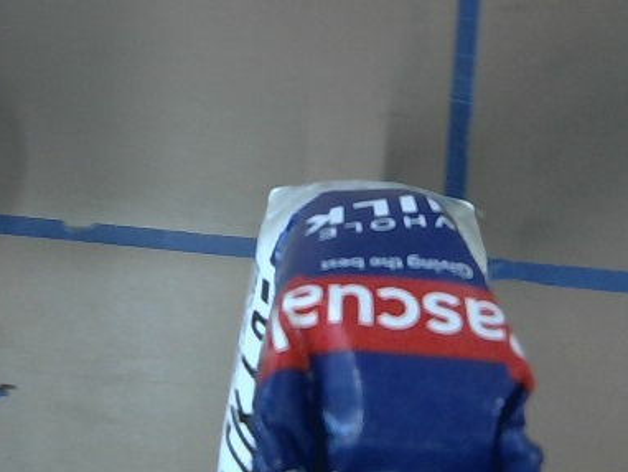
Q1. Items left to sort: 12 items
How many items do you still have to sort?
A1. I still have 12 items left to sort.

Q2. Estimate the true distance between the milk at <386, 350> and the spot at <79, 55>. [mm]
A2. 282

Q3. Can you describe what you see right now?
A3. I see a blue, red and white Pascual whole milk package with its printing upside down, over a plain brownish-grey surface marked with strips of blue tape.

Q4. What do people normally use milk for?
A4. People normally drink it or add it to food and drinks.

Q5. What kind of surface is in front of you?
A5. A brownish-grey surface with blue tape lines

